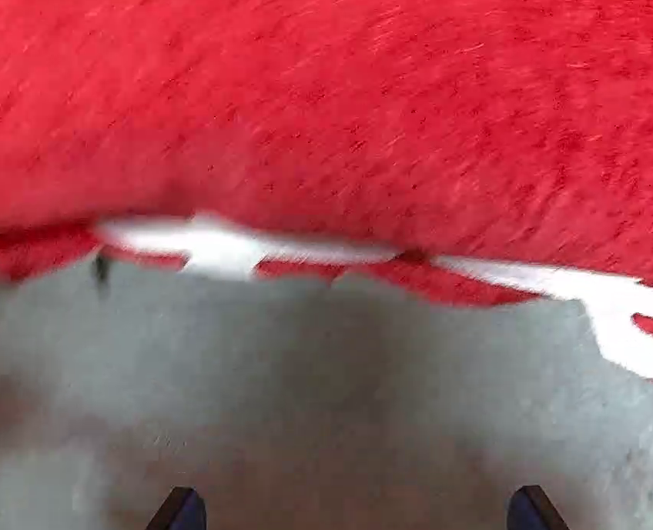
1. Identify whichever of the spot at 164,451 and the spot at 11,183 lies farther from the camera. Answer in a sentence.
Between the spot at 11,183 and the spot at 164,451, the one that lies farther from the camera is the spot at 11,183.
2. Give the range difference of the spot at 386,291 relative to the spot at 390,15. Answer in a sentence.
The offset in depth of the spot at 386,291 relative to the spot at 390,15 is 0.055 metres.
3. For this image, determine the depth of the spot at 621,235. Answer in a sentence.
The image puts the spot at 621,235 at a depth of 0.157 metres.
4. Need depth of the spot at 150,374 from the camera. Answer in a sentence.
Measured from the camera, the spot at 150,374 is 0.172 metres away.
